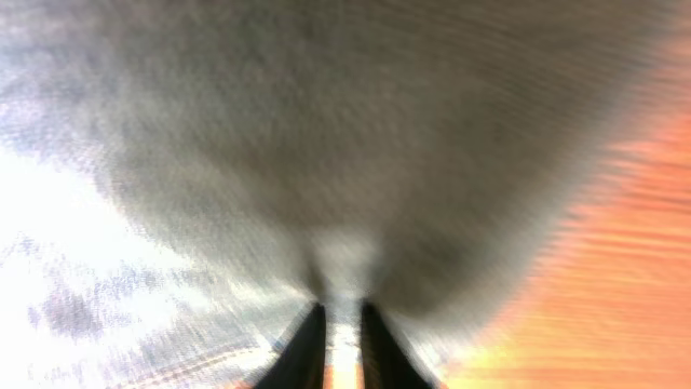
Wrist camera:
From the lens, the surface at x=649, y=179 is about 3 inches away.
Of the surface at x=523, y=281 and the surface at x=629, y=54, the more remote from the camera is the surface at x=523, y=281.
Between the surface at x=624, y=239 and the surface at x=35, y=313, the one lying at greater depth is the surface at x=35, y=313.
The actual distance between the surface at x=638, y=250 and the surface at x=35, y=313 is close to 7 inches.
Seen from the camera, the surface at x=638, y=250 lies at a depth of 4 inches.
Taking depth into account, the surface at x=624, y=239 and the surface at x=523, y=281 are 1 inch apart.
